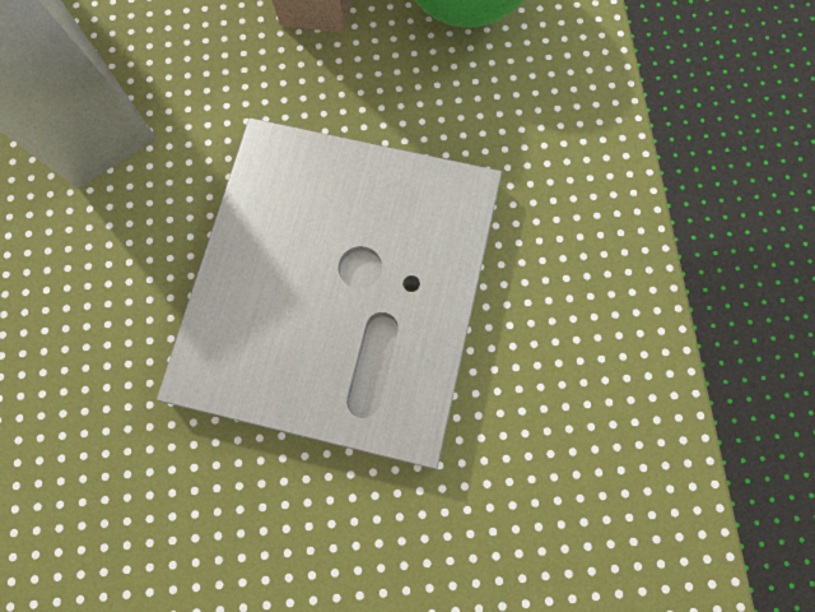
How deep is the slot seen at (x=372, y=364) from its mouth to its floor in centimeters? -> 0.9 centimetres
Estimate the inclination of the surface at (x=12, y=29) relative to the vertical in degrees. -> 0 degrees
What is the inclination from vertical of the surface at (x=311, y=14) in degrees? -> 0 degrees
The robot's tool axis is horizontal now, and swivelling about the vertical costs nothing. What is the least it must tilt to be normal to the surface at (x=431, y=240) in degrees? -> 90 degrees
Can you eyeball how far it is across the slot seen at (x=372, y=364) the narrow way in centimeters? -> 1.3 centimetres
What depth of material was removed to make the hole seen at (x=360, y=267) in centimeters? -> 0.6 centimetres
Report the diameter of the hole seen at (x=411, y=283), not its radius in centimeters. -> 0.7 centimetres
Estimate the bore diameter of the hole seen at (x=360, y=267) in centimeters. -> 1.8 centimetres
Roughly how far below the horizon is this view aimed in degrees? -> 77 degrees
